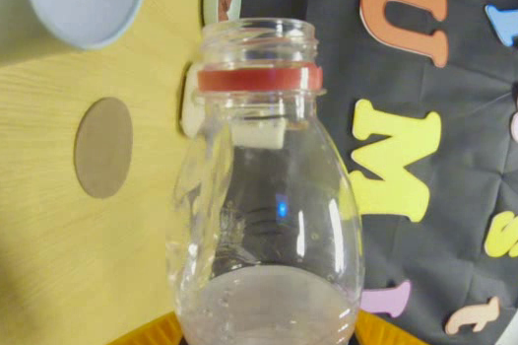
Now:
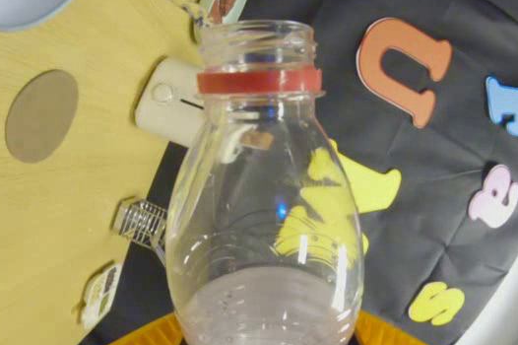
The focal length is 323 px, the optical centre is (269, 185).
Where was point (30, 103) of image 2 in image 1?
[91, 138]
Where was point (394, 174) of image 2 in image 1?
[433, 117]
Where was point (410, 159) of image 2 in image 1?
[442, 98]
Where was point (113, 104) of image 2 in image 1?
[162, 121]
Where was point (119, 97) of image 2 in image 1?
[164, 112]
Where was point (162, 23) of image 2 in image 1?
[179, 30]
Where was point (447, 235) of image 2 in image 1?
[499, 163]
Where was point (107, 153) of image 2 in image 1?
[170, 168]
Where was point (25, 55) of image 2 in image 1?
[71, 90]
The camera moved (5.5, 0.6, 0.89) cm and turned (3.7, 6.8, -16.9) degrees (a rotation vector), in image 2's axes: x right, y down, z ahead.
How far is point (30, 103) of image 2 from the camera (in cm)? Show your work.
Same point in image 1: (91, 138)
Lens distortion: too large to triangulate
Estimated depth: about 23.9 cm
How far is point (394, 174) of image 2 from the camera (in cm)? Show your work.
Same point in image 1: (433, 117)
Lens distortion: too large to triangulate
Estimated depth: about 91.1 cm
